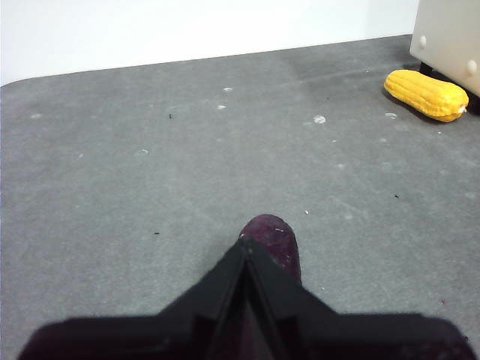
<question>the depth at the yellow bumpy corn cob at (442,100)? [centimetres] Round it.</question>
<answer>approx. 39 centimetres</answer>
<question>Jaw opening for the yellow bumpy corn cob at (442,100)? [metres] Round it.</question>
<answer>approx. 0.05 metres</answer>
